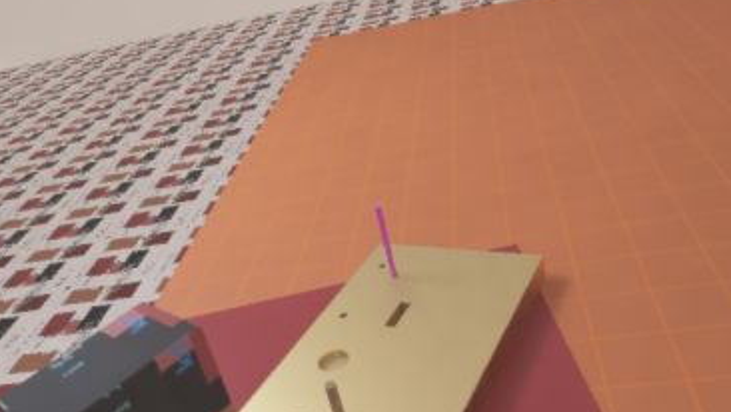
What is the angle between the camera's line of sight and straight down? 64°
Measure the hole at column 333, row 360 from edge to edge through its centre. 1.8 cm
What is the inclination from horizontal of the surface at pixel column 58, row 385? 0°
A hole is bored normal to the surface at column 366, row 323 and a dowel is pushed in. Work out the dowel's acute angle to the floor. 90°
